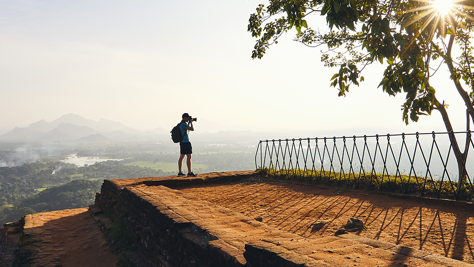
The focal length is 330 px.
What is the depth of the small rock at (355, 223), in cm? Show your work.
Opposite edges: (344, 226), (363, 226)
Actual span ~ 29.7 cm
Span in the image = 363 - 344 = 19 px
Depth = focal length * actual span / span in the image = 330 * 29.7 / 19 = 515.8 cm
